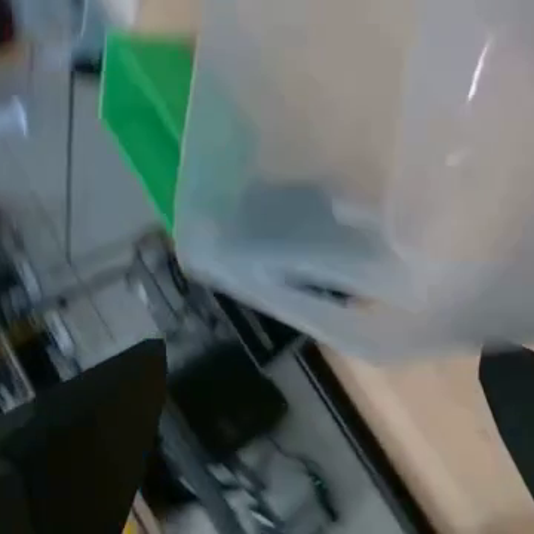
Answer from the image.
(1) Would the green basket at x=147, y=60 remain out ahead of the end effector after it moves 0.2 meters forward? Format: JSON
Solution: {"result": true}
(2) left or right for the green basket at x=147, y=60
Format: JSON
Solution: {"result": "left"}
